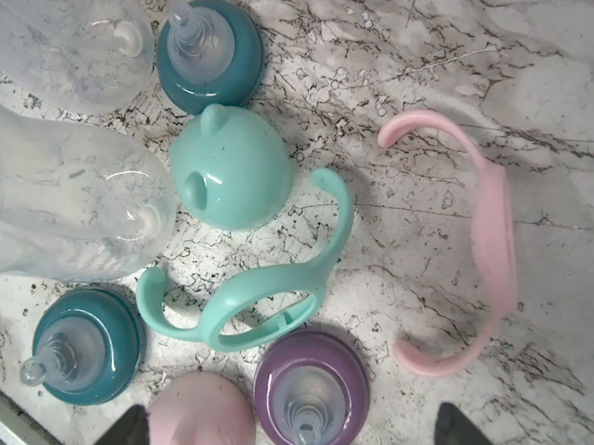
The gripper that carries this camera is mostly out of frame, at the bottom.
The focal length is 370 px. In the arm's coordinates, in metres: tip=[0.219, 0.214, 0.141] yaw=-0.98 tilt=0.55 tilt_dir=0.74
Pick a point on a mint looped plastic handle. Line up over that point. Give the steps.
Mint looped plastic handle: at (257, 283)
Spot straight below the gripper: (312, 333)
Error right in the picture ≈ -0.023 m
Error up in the picture ≈ 0.030 m
Picture right, in the arm's axes = (cos(yaw), sin(yaw)) = (cos(-0.98), sin(-0.98)) = (0.557, -0.830)
Picture up, in the arm's axes = (-sin(yaw), cos(yaw)) = (0.830, 0.557)
Move = error right × picture right + error up × picture up = -0.023 × (0.557, -0.830) + 0.030 × (0.830, 0.557) = (0.012, 0.036) m
Target = tip + move = (0.219, 0.214) + (0.012, 0.036) = (0.231, 0.250) m
Distance to move = √(0.012² + 0.036²) = 0.038 m
Lined up before moving (within 0.02 m)? 0.038 ≥ 0.02, so no
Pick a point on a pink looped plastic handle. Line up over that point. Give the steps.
Pink looped plastic handle: at (493, 222)
Spot straight below the gripper: (312, 333)
Error right in the picture ≈ 0.080 m
Error up in the picture ≈ 0.056 m
Picture right, in the arm's axes = (cos(yaw), sin(yaw)) = (cos(-0.98), sin(-0.98)) = (0.557, -0.830)
Picture up, in the arm's axes = (-sin(yaw), cos(yaw)) = (0.830, 0.557)
Move = error right × picture right + error up × picture up = 0.080 × (0.557, -0.830) + 0.056 × (0.830, 0.557) = (0.091, -0.035) m
Target = tip + move = (0.219, 0.214) + (0.091, -0.035) = (0.310, 0.179) m
Distance to move = √(0.091² + (-0.035)²) = 0.097 m
Lined up before moving (within 0.02 m)? 0.097 ≥ 0.02, so no
